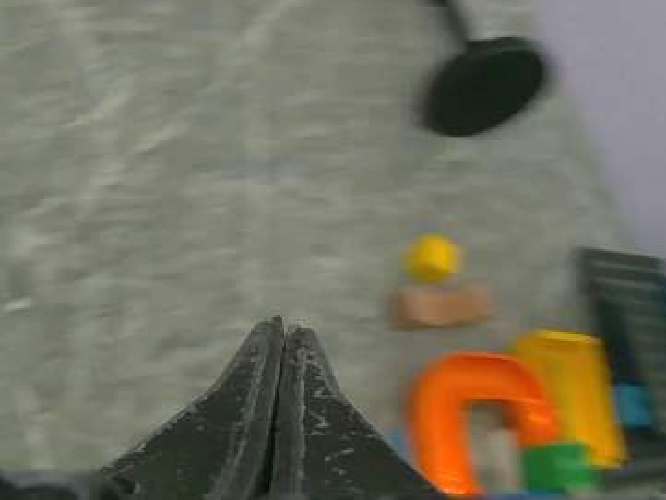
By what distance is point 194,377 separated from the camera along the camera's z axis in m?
0.462

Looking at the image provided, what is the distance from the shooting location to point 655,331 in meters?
0.676

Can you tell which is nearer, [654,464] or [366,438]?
[366,438]

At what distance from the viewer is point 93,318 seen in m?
0.439

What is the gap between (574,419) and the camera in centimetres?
61.8

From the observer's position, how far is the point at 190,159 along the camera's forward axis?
51.9cm

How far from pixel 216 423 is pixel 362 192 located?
1.673 feet

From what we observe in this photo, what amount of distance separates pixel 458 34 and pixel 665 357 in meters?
0.321

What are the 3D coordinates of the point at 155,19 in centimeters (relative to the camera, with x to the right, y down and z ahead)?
(-12.2, -15.9, 54.7)

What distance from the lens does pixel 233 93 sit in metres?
0.562

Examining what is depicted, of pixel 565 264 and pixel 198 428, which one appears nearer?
pixel 198 428

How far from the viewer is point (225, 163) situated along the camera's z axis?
0.535 metres

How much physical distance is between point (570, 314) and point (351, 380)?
0.838ft

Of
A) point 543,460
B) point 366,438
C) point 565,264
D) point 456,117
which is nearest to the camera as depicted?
point 366,438

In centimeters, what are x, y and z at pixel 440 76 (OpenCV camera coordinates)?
(8.2, -13.3, 61.2)

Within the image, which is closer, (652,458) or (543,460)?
(543,460)

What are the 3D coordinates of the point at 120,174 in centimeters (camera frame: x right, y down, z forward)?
(-12.9, -4.6, 48.4)

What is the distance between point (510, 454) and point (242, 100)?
315 mm

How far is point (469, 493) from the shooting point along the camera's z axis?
50.1cm

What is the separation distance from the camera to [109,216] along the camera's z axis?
18.47 inches

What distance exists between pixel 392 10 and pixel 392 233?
22.7 cm

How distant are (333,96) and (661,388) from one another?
0.356m

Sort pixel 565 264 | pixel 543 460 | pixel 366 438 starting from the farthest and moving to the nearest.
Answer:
pixel 565 264
pixel 543 460
pixel 366 438
